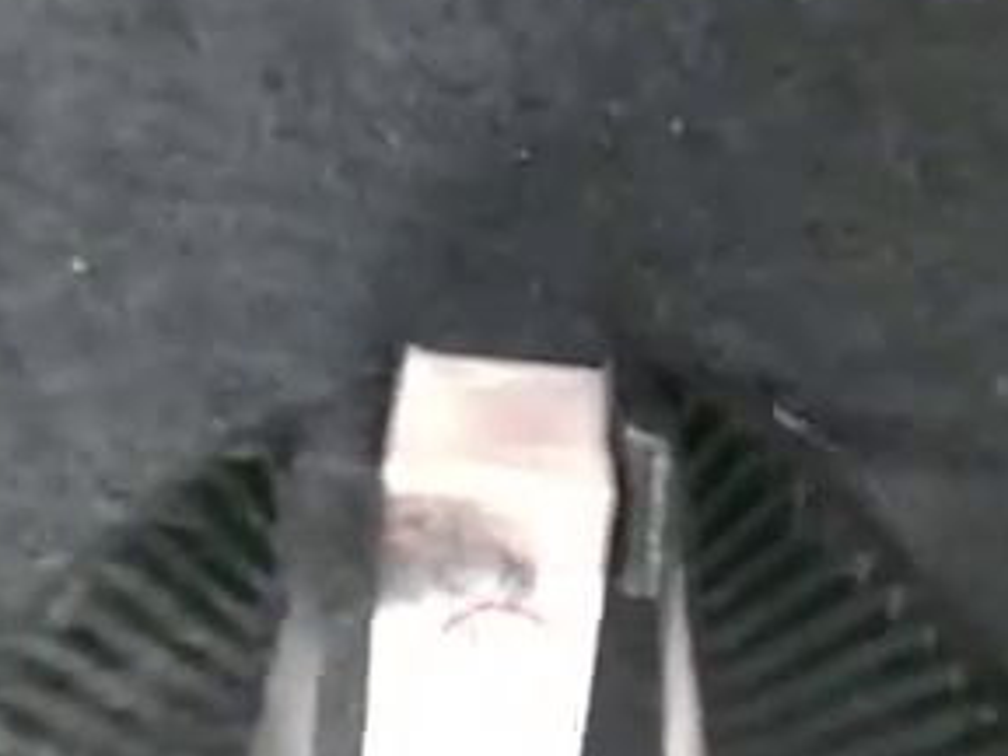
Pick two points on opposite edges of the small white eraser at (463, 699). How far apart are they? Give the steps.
Actual span ~ 1.7 cm
Edges: (364, 691), (591, 710)
Span in pixels = sqrt((591 - 364)**2 + (710 - 691)**2) = 228 px
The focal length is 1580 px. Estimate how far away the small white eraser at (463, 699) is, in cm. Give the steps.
Distance from the camera = focal length * actual span / span in pixels = 1580 * 1.7 / 228 = 11.8 cm
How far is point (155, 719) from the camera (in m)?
0.092
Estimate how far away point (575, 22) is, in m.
0.102
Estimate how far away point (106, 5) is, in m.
0.104
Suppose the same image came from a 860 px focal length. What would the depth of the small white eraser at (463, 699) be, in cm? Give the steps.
Distance from the camera = focal length * actual span / span in pixels = 860 * 1.7 / 228 = 6.4 cm
